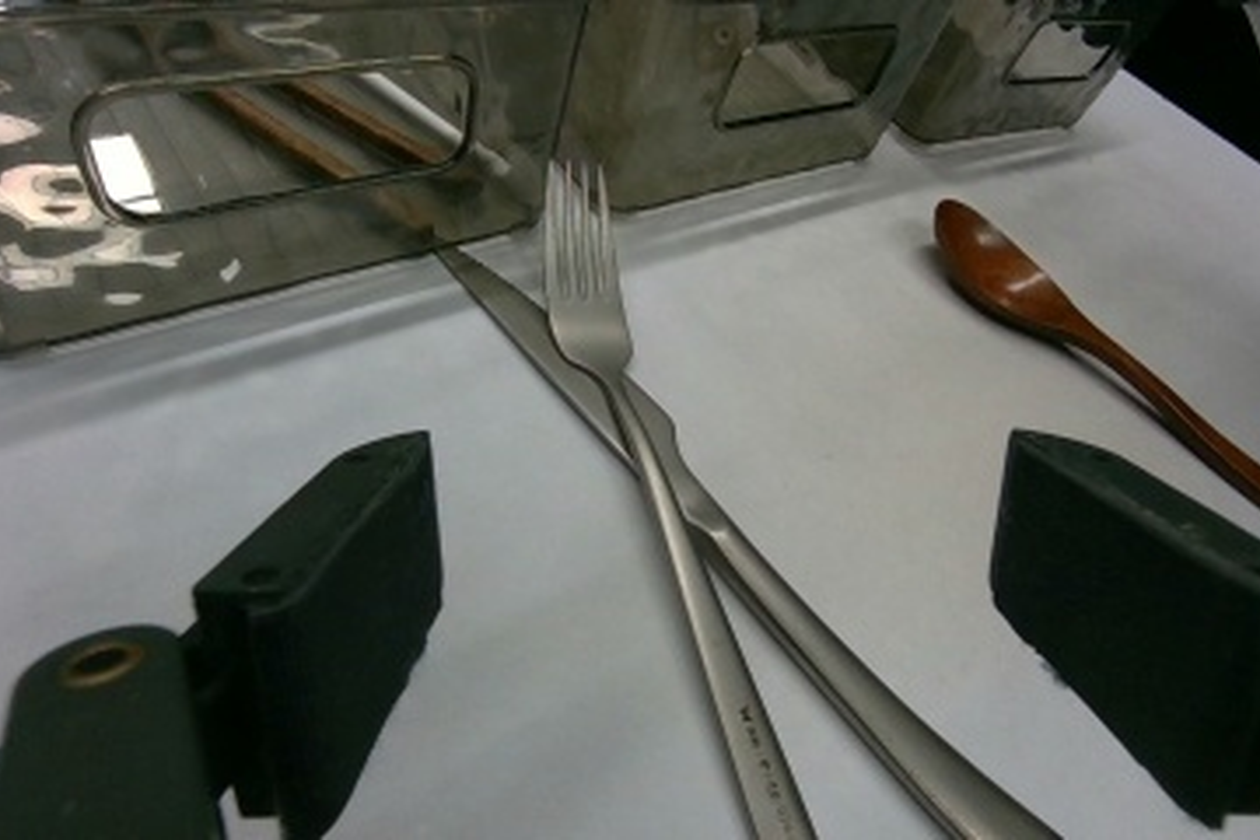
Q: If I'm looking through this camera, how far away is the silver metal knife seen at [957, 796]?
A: 7 in
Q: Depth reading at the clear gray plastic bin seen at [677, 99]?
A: 9 in
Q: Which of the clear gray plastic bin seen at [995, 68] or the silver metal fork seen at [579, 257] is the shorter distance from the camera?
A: the silver metal fork
